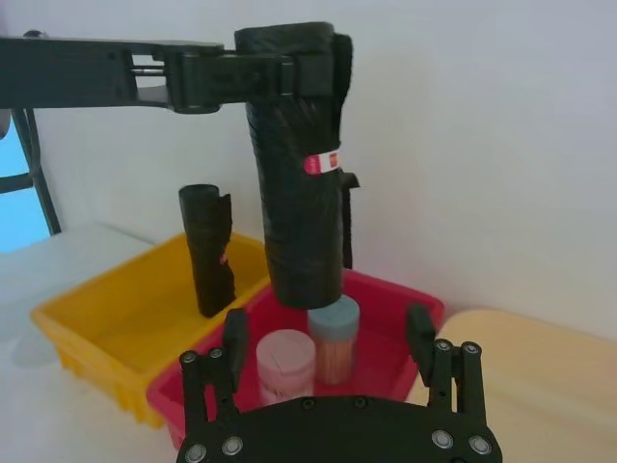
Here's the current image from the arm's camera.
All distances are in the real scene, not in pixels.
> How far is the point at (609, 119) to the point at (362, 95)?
18.7 cm
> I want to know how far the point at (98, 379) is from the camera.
37.9 cm
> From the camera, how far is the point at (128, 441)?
33.5 cm
